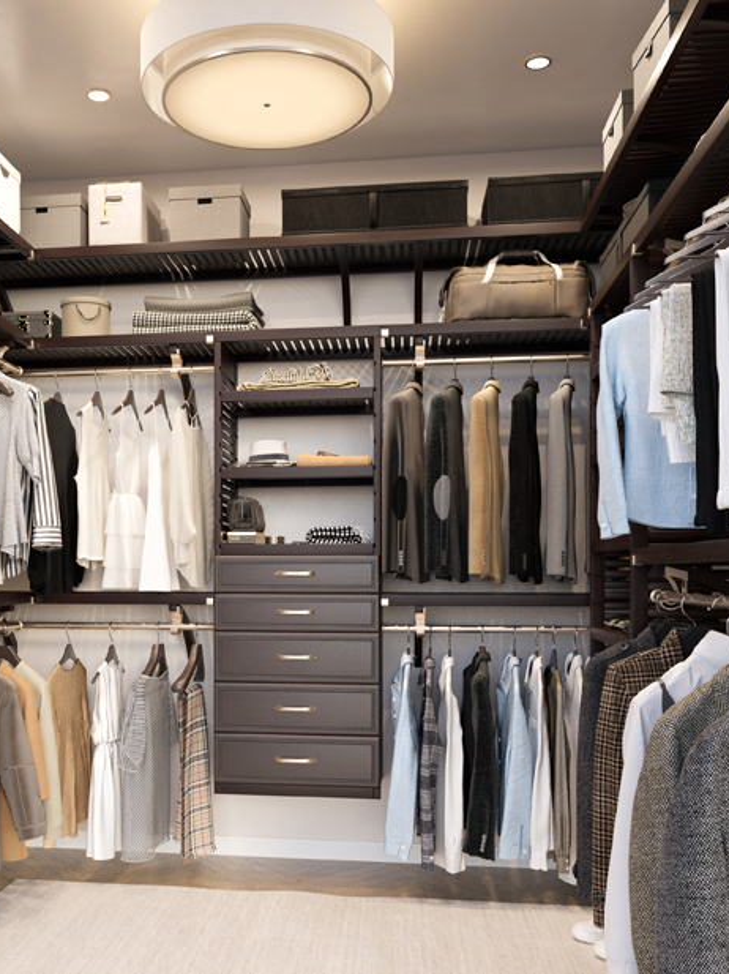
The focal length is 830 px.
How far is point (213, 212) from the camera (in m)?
3.553
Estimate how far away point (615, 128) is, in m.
2.778
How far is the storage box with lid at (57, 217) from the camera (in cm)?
359.0
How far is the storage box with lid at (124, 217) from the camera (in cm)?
357.4
